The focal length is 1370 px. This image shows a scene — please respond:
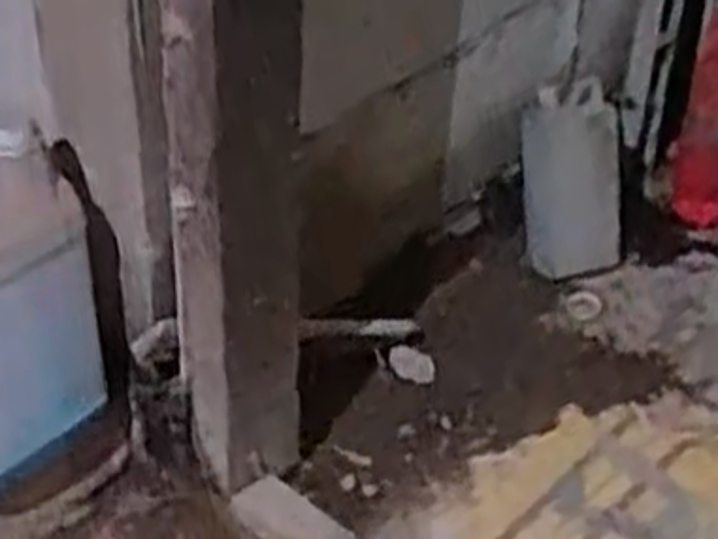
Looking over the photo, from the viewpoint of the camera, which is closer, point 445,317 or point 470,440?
point 470,440

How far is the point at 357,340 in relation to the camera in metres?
1.398

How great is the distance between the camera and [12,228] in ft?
3.396

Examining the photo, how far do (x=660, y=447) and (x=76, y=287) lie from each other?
0.615 meters

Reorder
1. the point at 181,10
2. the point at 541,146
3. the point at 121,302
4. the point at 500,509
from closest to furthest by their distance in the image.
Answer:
the point at 181,10 → the point at 121,302 → the point at 500,509 → the point at 541,146

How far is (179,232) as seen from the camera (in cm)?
108.1

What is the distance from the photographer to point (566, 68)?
1.540 metres

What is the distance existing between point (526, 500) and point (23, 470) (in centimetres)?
47.3

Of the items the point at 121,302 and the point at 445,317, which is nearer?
the point at 121,302

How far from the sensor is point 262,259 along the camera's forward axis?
1.118 m

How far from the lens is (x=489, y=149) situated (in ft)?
5.010

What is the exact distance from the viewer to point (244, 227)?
107.9 cm

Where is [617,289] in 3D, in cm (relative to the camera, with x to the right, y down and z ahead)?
(28.4, 2.3, 153.9)

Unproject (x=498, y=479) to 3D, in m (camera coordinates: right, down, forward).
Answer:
(0.133, 0.201, 1.314)

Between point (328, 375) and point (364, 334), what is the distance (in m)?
0.060

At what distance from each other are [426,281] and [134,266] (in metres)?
0.520

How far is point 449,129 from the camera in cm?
146.4

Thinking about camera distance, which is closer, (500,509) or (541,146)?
(500,509)

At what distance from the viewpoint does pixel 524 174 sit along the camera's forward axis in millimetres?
1501

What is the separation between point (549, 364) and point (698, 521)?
234 millimetres

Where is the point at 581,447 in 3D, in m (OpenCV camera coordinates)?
(0.219, 0.176, 1.366)

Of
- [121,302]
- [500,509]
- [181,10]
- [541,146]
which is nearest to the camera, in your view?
[181,10]

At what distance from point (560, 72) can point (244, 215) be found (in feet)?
1.941
